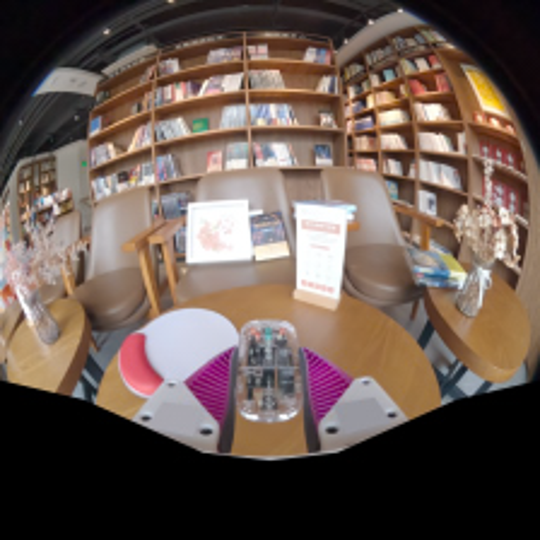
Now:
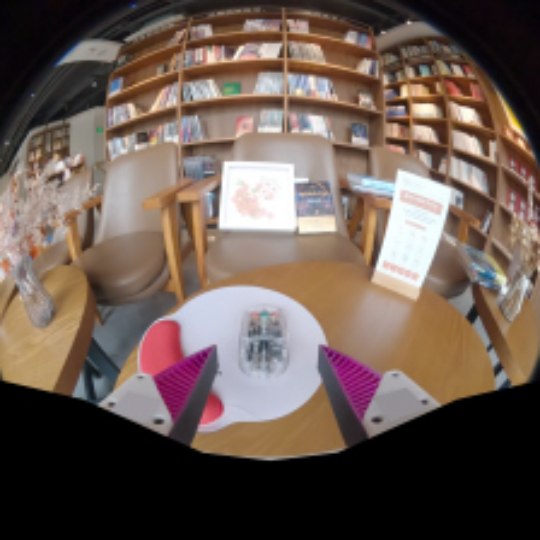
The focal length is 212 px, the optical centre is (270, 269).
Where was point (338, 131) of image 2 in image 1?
[302, 155]
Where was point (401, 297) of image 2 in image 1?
[320, 309]
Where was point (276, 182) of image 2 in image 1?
[233, 217]
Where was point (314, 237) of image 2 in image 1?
[269, 263]
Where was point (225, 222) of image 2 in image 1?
[192, 258]
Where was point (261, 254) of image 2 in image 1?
[219, 282]
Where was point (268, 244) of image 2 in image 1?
[227, 273]
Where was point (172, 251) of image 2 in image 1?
[149, 285]
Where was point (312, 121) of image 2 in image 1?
[275, 150]
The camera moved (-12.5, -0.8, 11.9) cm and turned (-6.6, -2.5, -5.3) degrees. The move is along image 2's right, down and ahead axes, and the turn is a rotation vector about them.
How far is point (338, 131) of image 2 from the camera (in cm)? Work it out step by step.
In image 1: (302, 155)
Lens distortion: too large to triangulate
Depth by eye ≈ 166.5 cm
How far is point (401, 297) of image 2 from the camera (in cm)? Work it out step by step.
In image 1: (320, 309)
Lens distortion: too large to triangulate
Depth by eye ≈ 34.3 cm
